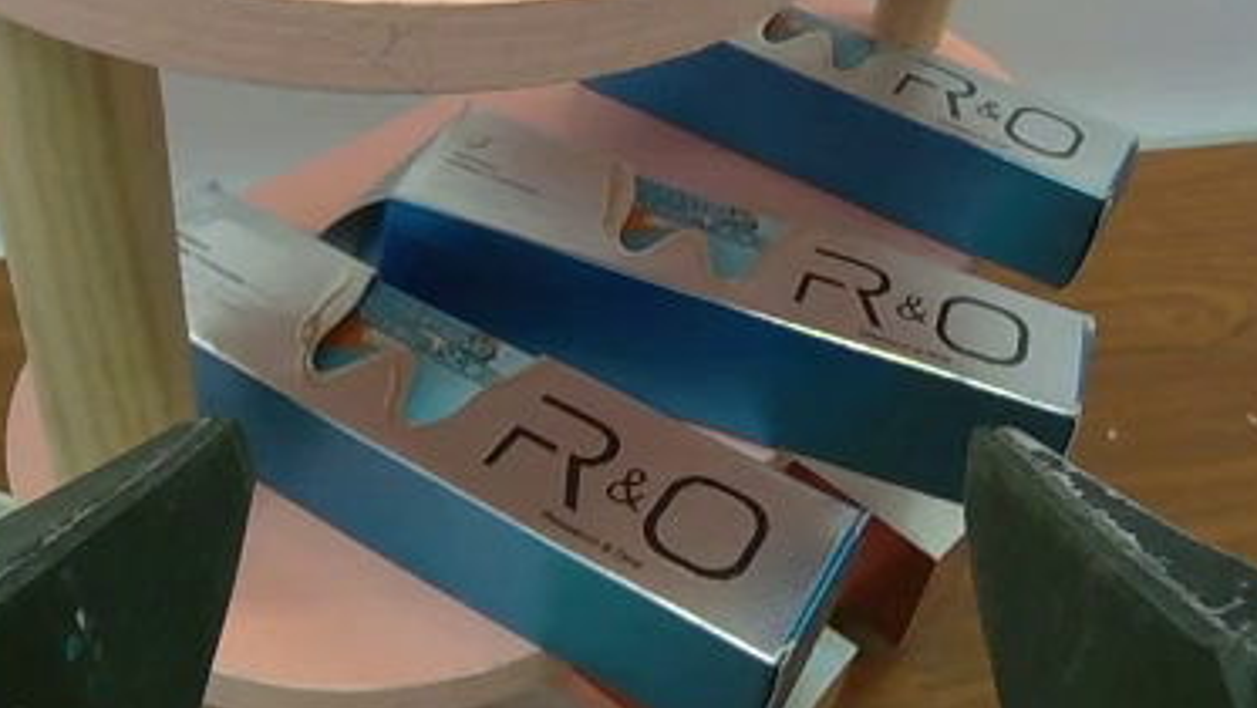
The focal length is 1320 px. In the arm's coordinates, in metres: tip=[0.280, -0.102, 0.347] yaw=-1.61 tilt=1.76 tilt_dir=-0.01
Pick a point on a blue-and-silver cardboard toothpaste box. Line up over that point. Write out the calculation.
Blue-and-silver cardboard toothpaste box: pixel (635, 547)
Spot straight below the gripper: below the image
Gap right in the image: about 0.015 m
Gap up in the image: about 0.074 m
Image right, in the arm's axes = (cos(yaw), sin(yaw)) = (cos(-1.61), sin(-1.61)) = (-0.039, -0.999)
Image up, in the arm's axes = (-sin(yaw), cos(yaw)) = (0.999, -0.039)
Move = gap right * image right + gap up * image up = 0.015 * (-0.039, -0.999) + 0.074 * (0.999, -0.039) = (0.073, -0.018) m
Goal = tip + move = (0.280, -0.102) + (0.073, -0.018) = (0.353, -0.120) m
Length of the move = sqrt(0.073^2 + (-0.018)^2) = 0.075 m
Lined up before the move (within 0.02 m)? 0.075 >= 0.02, so no
